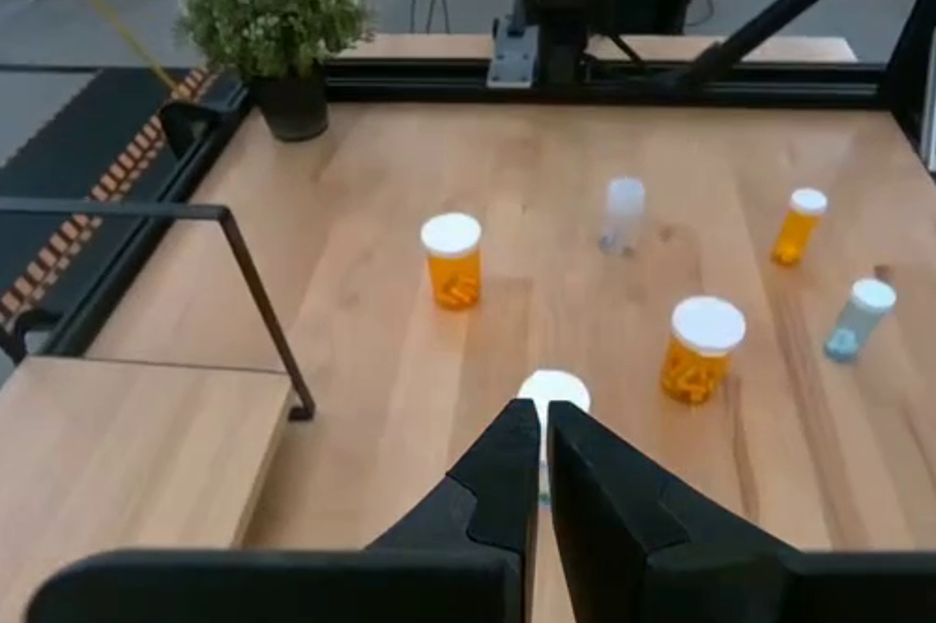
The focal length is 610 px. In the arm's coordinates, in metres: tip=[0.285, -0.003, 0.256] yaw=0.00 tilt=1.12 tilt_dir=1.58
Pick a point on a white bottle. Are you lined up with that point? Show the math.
White bottle: at (624, 191)
Going straight down, the gripper lands: below the picture
Error right in the picture ≈ 0.098 m
Error up in the picture ≈ 0.356 m
Picture right, in the arm's axes = (cos(yaw), sin(yaw)) = (cos(0.00), sin(0.00)) = (1.000, 0.000)
Picture up, in the arm's axes = (-sin(yaw), cos(yaw)) = (0.000, 1.000)
Move = error right × picture right + error up × picture up = 0.098 × (1.000, 0.000) + 0.356 × (0.000, 1.000) = (0.098, 0.356) m
Goal = tip + move = (0.285, -0.003) + (0.098, 0.356) = (0.383, 0.353) m
Length of the move = √(0.098² + 0.356²) = 0.369 m
Lined up (within 0.02 m)? 0.369 ≥ 0.02, so no
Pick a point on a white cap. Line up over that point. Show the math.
White cap: at (708, 318)
Going straight down, the gripper lands: below the picture
Error right in the picture ≈ 0.129 m
Error up in the picture ≈ 0.213 m
Picture right, in the arm's axes = (cos(yaw), sin(yaw)) = (cos(0.00), sin(0.00)) = (1.000, 0.000)
Picture up, in the arm's axes = (-sin(yaw), cos(yaw)) = (0.000, 1.000)
Move = error right × picture right + error up × picture up = 0.129 × (1.000, 0.000) + 0.213 × (0.000, 1.000) = (0.129, 0.213) m
Goal = tip + move = (0.285, -0.003) + (0.129, 0.213) = (0.414, 0.210) m
Length of the move = √(0.129² + 0.213²) = 0.249 m
Lined up already (within 0.02 m)? 0.249 ≥ 0.02, so no
